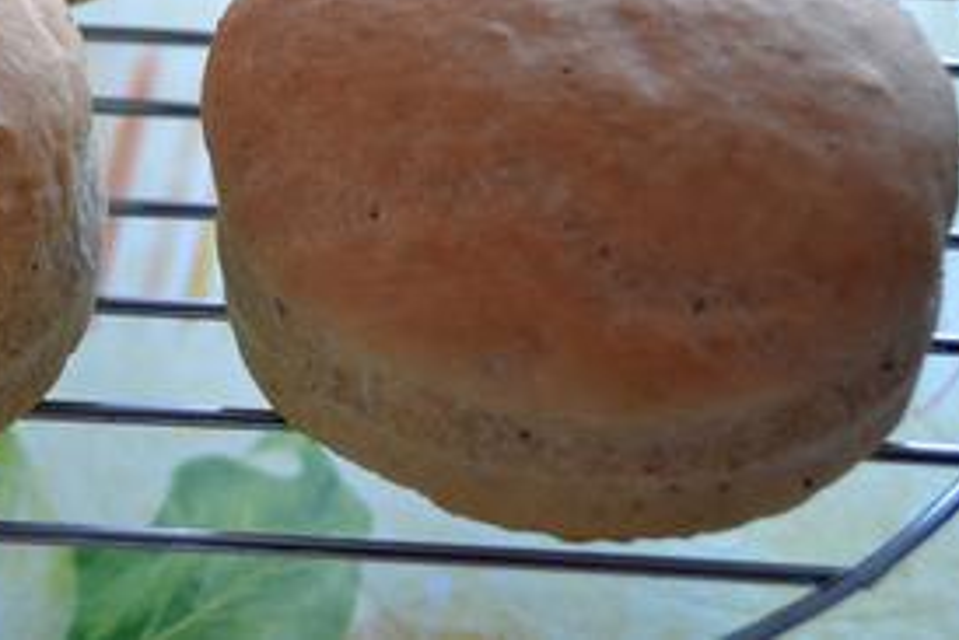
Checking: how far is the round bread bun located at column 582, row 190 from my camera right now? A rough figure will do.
approximately 363 mm

